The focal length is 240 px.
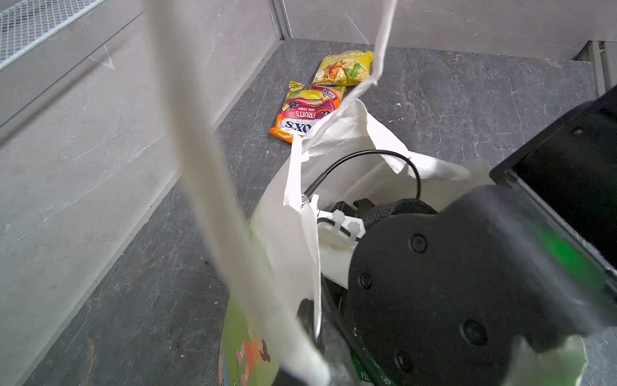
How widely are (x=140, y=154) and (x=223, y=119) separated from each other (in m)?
0.19

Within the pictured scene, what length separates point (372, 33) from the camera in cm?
61.9

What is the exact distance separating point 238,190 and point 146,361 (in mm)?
271

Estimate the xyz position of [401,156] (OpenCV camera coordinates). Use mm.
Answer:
(64, -24, 158)

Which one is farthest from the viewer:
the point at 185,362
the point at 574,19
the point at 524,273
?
the point at 574,19

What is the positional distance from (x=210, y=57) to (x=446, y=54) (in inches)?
21.30

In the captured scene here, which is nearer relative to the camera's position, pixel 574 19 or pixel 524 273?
pixel 524 273

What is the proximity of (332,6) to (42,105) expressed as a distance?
0.63 m

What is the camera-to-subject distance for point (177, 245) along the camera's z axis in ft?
1.44

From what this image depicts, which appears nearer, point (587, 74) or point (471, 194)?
point (471, 194)

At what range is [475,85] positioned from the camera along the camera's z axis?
45.6 centimetres

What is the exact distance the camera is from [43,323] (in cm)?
41.6

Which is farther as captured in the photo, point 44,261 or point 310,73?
point 310,73

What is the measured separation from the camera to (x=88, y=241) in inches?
17.21

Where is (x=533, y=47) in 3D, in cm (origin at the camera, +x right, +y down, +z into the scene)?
(50.2, -30.2, 48.8)

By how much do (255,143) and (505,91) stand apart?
51.0cm

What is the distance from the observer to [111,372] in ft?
1.21

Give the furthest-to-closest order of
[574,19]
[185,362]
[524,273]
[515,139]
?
[574,19] > [515,139] > [185,362] > [524,273]

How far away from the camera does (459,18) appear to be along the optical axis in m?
0.51

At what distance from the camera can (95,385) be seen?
36.5 cm

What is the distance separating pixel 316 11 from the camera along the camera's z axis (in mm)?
641

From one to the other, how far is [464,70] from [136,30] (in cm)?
63.6

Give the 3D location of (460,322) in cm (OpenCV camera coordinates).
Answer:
(4.7, 3.7, 7.3)
